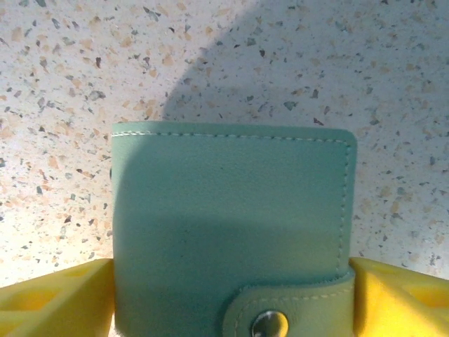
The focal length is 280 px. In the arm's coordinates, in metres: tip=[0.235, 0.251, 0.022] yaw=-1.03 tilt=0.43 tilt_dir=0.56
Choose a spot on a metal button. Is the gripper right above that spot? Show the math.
Metal button: pixel (270, 323)
Where the gripper would land: (229, 273)
Error right in the picture ≈ 0.011 m
Error up in the picture ≈ -0.008 m
Picture right, in the arm's axes = (cos(yaw), sin(yaw)) = (cos(-1.03), sin(-1.03)) = (0.515, -0.857)
Picture up, in the arm's axes = (-sin(yaw), cos(yaw)) = (0.857, 0.515)
Move = error right × picture right + error up × picture up = 0.011 × (0.515, -0.857) + (-0.008) × (0.857, 0.515) = (-0.001, -0.014) m
New position = tip + move = (0.235, 0.251) + (-0.001, -0.014) = (0.234, 0.237) m
Length of the move = √((-0.001)² + (-0.014)²) = 0.014 m
Lined up (within 0.02 m)? 0.014 < 0.02, so yes
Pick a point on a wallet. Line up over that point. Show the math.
Wallet: pixel (233, 215)
Where the gripper would land: (229, 273)
Error right in the picture ≈ 0.001 m
Error up in the picture ≈ 0.023 m
Picture right, in the arm's axes = (cos(yaw), sin(yaw)) = (cos(-1.03), sin(-1.03)) = (0.515, -0.857)
Picture up, in the arm's axes = (-sin(yaw), cos(yaw)) = (0.857, 0.515)
Move = error right × picture right + error up × picture up = 0.001 × (0.515, -0.857) + 0.023 × (0.857, 0.515) = (0.020, 0.011) m
New position = tip + move = (0.235, 0.251) + (0.020, 0.011) = (0.255, 0.262) m
Length of the move = √(0.020² + 0.011²) = 0.023 m
Lined up already (within 0.02 m)? 0.023 ≥ 0.02, so no
